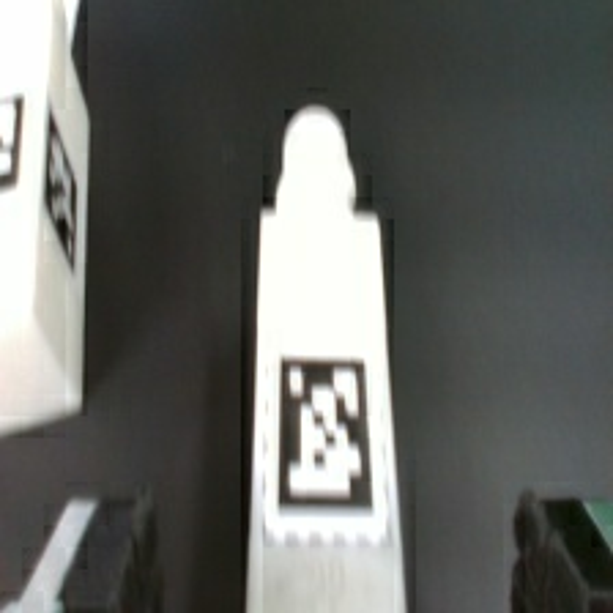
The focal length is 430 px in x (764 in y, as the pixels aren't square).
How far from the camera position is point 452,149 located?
0.157 m

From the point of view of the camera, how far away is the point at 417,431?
0.125 m

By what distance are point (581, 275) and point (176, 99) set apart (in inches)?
5.67

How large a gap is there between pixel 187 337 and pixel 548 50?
0.154 m

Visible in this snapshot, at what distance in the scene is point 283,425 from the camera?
0.090 meters

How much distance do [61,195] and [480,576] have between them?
128mm

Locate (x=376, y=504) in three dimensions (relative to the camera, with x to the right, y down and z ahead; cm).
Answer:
(1.3, 2.3, 8.6)

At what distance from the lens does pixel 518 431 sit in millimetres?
127

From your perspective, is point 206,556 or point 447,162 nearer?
point 206,556

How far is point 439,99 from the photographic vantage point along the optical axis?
0.164 metres

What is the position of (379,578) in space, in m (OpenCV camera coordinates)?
(0.013, 0.030, 0.082)

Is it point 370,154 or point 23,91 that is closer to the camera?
point 23,91

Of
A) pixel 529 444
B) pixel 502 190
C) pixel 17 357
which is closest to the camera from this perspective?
pixel 17 357

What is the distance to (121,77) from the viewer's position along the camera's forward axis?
158 millimetres

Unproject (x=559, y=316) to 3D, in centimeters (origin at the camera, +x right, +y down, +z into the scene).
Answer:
(8.0, 0.3, 13.9)

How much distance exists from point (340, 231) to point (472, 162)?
73 mm

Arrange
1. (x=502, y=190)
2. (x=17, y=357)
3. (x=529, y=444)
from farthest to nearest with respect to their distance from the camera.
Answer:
(x=502, y=190) > (x=529, y=444) > (x=17, y=357)

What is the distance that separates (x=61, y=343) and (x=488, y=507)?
117 mm

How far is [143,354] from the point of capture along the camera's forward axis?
12.8 cm

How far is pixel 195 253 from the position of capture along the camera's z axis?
5.46 inches

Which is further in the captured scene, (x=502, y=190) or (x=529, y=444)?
(x=502, y=190)

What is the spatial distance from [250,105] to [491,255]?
89mm

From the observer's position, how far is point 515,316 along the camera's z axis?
13.8 cm
